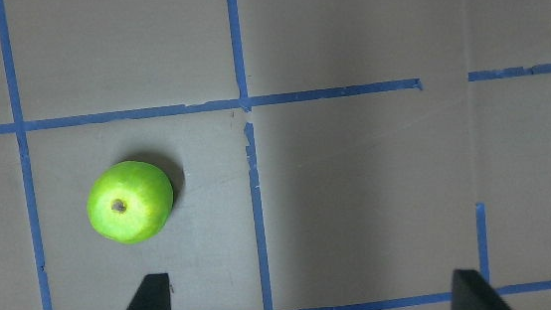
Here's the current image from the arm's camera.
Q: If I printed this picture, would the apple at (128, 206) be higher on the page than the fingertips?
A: Yes.
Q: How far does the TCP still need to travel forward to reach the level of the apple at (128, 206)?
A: Around 26.1 centimetres.
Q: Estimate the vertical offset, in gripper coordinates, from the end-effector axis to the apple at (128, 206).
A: 5.6 centimetres down.
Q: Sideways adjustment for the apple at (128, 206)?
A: 14.7 centimetres to the left.
